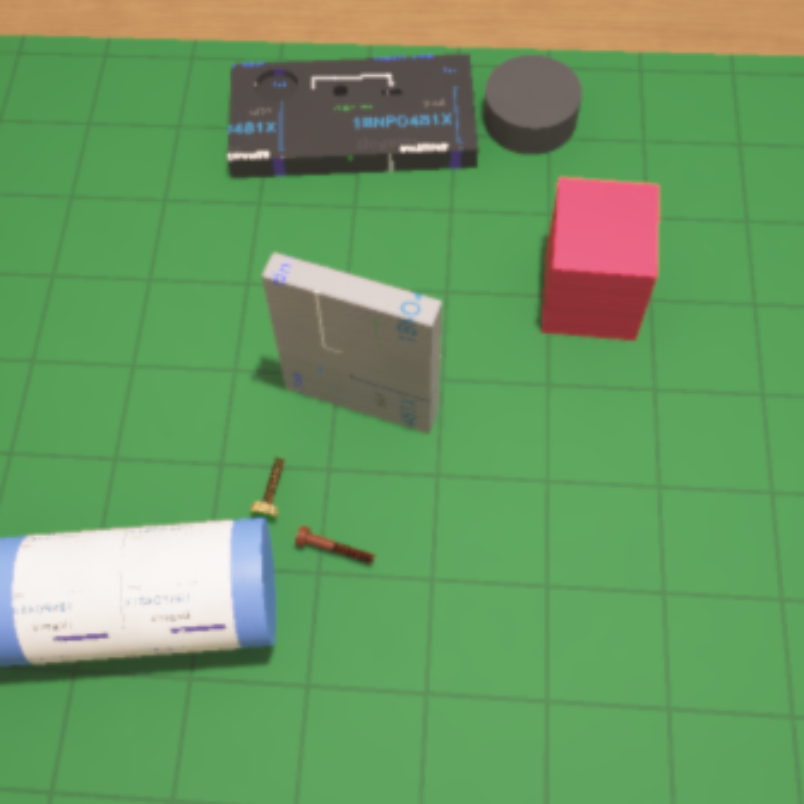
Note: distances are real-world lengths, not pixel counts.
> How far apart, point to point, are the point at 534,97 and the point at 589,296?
6.3 in
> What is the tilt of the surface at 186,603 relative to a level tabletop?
33°
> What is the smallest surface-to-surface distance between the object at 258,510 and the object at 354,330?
1.7 in
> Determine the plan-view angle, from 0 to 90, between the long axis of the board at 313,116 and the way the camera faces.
89°
